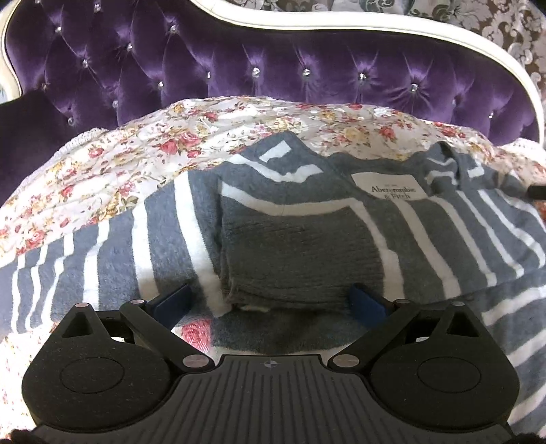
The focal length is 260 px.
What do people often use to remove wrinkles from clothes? An iron
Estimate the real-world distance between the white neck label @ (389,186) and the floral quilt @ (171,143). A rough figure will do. I get 0.23 meters.
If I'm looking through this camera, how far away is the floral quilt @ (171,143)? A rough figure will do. Roughly 0.26 meters.
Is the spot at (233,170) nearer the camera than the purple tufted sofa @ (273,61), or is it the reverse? Going with the spot at (233,170).
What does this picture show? A dark striped top lies crumpled on a floral quilt in front of a purple tufted backing, with black gripper fingers at the bottom.
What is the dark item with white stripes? A striped long-sleeved top
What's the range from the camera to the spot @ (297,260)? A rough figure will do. It's roughly 0.15 meters from the lens.
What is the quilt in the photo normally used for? It is used to cover a bed and keep people warm.
